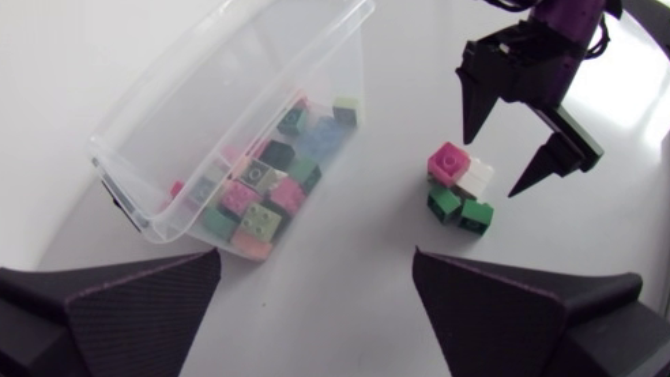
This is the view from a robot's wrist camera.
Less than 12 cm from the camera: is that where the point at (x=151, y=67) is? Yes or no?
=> no
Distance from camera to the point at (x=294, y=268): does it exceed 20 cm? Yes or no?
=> yes
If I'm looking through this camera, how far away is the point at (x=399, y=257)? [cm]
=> ~30.6 cm
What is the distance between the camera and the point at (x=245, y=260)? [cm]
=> ~33.8 cm
